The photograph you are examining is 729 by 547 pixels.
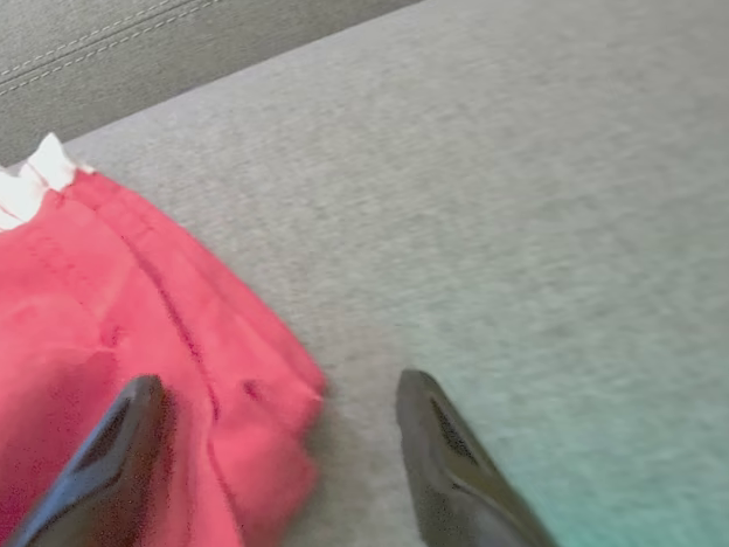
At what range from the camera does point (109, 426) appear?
8.8cm

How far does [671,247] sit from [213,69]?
0.246 meters

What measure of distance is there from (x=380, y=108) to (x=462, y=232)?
52 millimetres

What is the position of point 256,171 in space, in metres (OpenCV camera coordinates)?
(-0.029, -0.028, 0.157)

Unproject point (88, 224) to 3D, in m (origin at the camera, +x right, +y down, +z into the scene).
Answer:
(-0.068, -0.012, 0.135)

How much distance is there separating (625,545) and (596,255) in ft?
0.188

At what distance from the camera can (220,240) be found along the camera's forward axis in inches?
5.54

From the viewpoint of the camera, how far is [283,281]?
131 millimetres

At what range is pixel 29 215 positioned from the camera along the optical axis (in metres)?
0.145

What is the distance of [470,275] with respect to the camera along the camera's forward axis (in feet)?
0.417

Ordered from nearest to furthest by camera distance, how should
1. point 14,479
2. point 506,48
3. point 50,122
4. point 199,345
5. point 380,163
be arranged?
point 14,479 → point 199,345 → point 380,163 → point 506,48 → point 50,122

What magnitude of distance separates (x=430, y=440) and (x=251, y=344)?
39 millimetres

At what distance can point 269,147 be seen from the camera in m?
0.164

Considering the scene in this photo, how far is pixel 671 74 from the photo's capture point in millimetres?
158

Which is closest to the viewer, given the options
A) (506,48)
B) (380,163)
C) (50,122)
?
(380,163)

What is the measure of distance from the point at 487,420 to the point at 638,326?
0.034m

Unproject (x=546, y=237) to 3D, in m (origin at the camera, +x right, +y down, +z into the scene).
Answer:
(0.038, -0.007, 0.131)

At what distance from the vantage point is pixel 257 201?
149mm

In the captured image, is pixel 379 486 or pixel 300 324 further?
pixel 300 324

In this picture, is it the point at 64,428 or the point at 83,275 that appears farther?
the point at 83,275

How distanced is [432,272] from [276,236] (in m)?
0.038

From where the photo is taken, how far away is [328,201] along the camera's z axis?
0.146m
